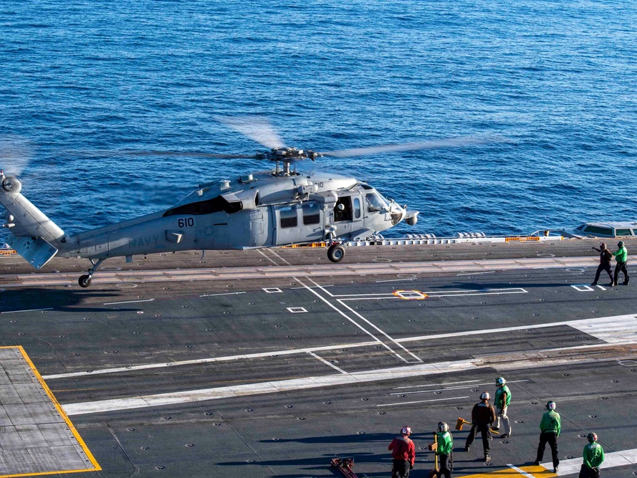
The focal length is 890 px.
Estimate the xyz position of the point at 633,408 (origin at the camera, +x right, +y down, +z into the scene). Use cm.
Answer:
(1069, 577, 3025)

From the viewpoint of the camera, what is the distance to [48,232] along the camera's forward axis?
1411 inches

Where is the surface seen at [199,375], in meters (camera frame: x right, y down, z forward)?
(-4.20, 4.83, 31.28)

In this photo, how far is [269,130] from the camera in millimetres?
38421

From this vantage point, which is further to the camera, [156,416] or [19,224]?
[19,224]

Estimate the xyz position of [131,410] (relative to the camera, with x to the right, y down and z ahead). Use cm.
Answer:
(-595, 547, 2818)

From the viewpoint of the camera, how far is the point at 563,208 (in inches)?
3068

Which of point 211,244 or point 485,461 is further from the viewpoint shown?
point 211,244

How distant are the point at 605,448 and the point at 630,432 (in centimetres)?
160

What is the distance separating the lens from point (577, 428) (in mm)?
28619

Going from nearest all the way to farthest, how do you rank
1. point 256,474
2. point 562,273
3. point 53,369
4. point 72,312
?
point 256,474, point 53,369, point 72,312, point 562,273

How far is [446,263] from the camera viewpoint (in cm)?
4712

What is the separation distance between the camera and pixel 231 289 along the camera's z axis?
133ft

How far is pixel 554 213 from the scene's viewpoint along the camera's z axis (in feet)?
253

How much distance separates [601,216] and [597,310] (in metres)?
39.3

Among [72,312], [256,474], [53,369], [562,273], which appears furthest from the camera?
[562,273]

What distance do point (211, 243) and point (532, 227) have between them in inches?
1657

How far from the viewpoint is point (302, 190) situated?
37.8 metres

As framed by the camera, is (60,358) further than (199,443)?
Yes

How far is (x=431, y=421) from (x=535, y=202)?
175 feet

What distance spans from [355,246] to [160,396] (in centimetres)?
2223

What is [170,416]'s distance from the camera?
1103 inches

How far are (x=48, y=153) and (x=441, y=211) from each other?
34.2 m
